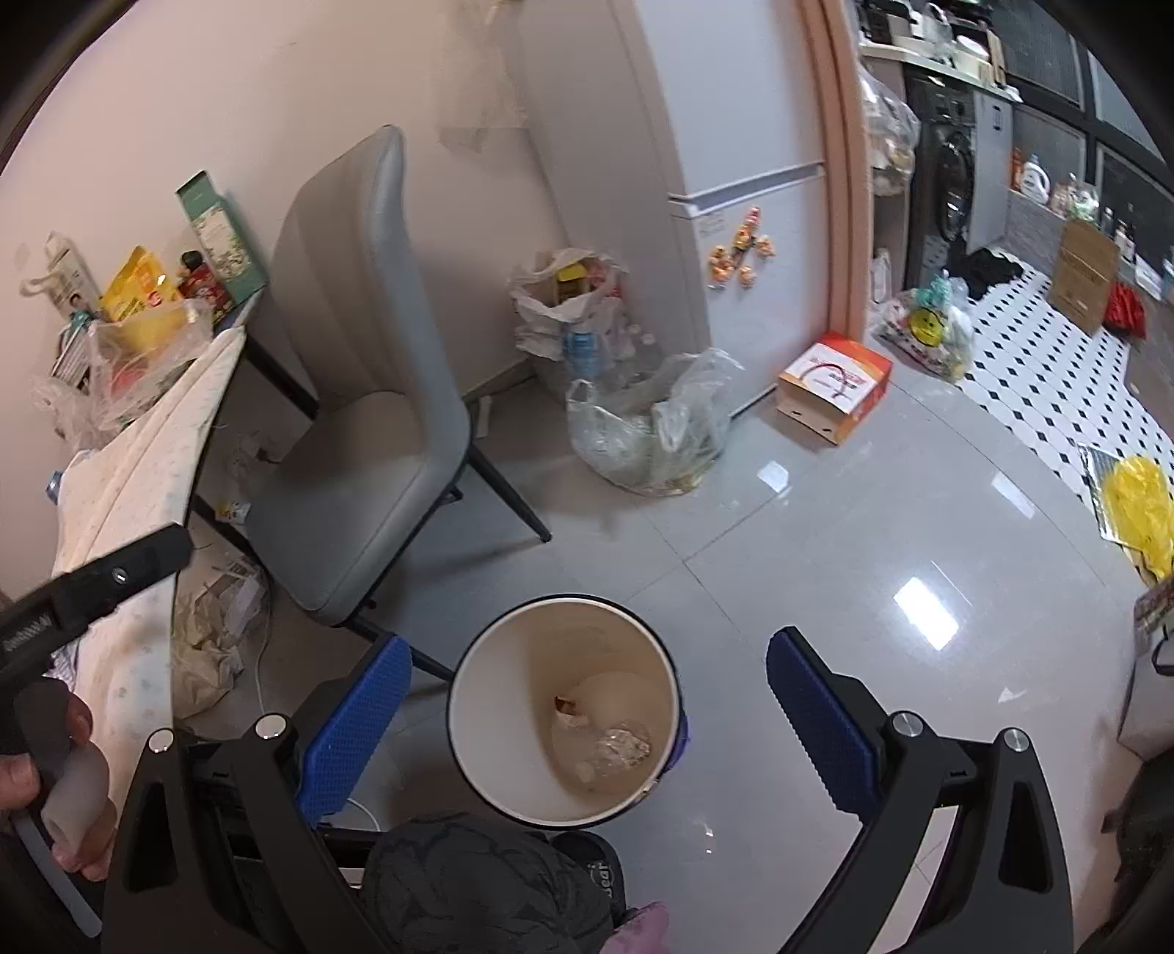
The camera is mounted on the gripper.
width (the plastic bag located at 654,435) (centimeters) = 33.9
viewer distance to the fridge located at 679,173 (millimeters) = 595
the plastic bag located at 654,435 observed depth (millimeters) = 876
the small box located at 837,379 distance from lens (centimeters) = 92.8
